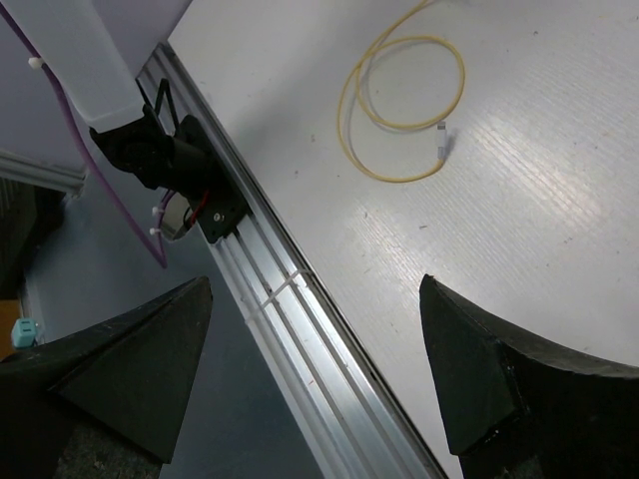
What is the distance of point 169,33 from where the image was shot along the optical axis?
646 mm

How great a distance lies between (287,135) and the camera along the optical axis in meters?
0.450

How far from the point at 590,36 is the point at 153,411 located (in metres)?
0.365

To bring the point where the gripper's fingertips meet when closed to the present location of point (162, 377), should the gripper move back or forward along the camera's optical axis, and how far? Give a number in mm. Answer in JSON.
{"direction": "back", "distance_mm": 43}

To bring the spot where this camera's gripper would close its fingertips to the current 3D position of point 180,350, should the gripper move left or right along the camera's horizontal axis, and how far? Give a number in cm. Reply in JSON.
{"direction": "left", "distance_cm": 3.9}

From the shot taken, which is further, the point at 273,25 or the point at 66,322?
the point at 66,322

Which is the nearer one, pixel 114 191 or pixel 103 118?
pixel 103 118

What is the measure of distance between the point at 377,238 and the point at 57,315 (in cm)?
62.7

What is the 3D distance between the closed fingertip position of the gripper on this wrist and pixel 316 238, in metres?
0.252

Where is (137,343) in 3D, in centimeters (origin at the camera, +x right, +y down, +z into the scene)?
(-4.5, 2.5, 9.3)

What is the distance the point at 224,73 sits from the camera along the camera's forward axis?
1.767 ft

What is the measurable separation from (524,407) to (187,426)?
0.472 m

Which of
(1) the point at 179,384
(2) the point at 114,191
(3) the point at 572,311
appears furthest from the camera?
(2) the point at 114,191

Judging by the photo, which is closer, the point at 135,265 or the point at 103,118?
the point at 103,118

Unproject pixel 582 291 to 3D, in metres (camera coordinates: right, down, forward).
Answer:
(0.174, 0.037, 0.266)

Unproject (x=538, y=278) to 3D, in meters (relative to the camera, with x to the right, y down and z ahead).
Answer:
(0.153, 0.030, 0.282)

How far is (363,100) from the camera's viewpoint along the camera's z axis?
0.398 m

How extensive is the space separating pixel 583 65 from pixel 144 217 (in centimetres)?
55.7

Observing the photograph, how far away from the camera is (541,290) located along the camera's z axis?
28.0cm

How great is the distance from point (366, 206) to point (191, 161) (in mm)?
229

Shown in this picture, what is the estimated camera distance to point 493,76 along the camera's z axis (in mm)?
327

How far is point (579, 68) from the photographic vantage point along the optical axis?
0.955 feet

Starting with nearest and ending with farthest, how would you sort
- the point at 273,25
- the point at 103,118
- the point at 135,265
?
1. the point at 103,118
2. the point at 273,25
3. the point at 135,265

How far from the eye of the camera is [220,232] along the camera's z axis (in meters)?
0.470

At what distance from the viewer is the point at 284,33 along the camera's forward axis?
485mm

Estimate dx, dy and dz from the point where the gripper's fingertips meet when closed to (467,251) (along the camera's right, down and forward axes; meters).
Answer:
(0.118, -0.007, 0.165)

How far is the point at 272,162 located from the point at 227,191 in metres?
0.068
